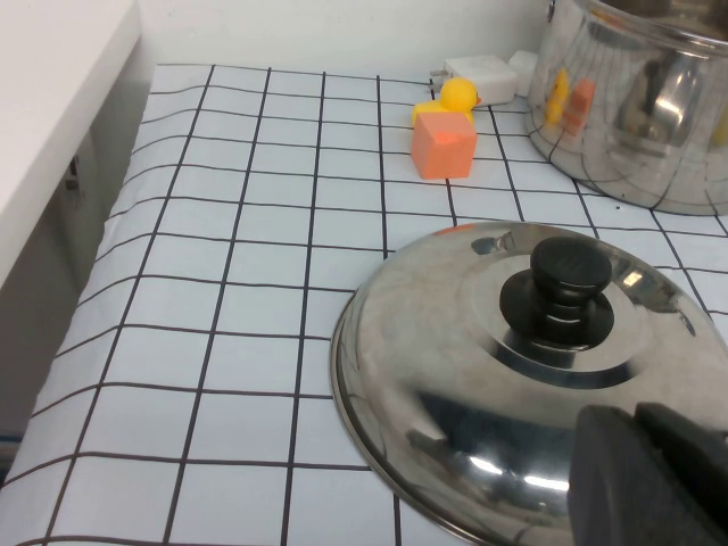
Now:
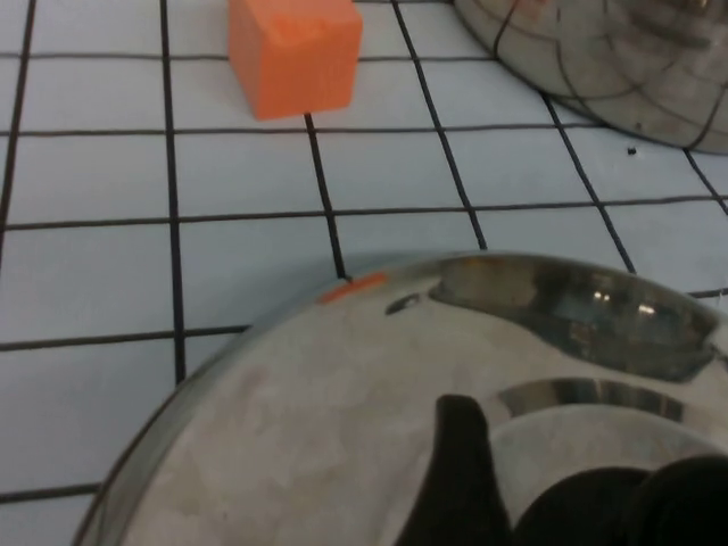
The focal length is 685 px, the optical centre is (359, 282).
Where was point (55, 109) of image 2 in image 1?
[332, 168]
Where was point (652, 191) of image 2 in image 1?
[625, 225]
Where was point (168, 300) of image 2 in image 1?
[382, 238]
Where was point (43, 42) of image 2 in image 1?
[326, 142]
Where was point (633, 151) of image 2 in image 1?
[618, 208]
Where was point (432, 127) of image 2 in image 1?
[510, 189]
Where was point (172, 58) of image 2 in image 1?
[383, 152]
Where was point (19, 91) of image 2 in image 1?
[317, 160]
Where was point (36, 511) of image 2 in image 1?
[336, 289]
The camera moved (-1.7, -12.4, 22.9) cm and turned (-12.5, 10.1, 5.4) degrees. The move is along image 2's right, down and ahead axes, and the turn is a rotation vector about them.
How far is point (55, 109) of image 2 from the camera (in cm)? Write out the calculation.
In image 1: (332, 168)
Lens distortion: small
With the camera's turn undone = (332, 168) rotated by (12.5, -10.1, -5.4) degrees = (184, 10)
Parallax in x = 184 − 55 = 129 px
Pixels from centre = 184 − 359 = -175 px
Depth = (focal length × move right − pixels from centre × move ahead) / parallax = (685 × (-1.7) − (-175) × 22.9) / 129 = (-1164.5 − (-4007.5)) / 129 = 2843 / 129 = 22.0 cm
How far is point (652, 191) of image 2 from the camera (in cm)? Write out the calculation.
In image 1: (625, 225)
Lens distortion: small
With the camera's turn undone = (625, 225) rotated by (12.5, -10.1, -5.4) degrees = (489, 57)
Parallax in x = 489 − 652 = -163 px
Pixels from centre = 489 − 359 = 130 px
Depth = (focal length × move right − pixels from centre × move ahead) / parallax = (685 × (-1.7) − 130 × 22.9) / (-163) = (-1164.5 − 2977) / (-163) = -4141.5 / (-163) = 25.4 cm
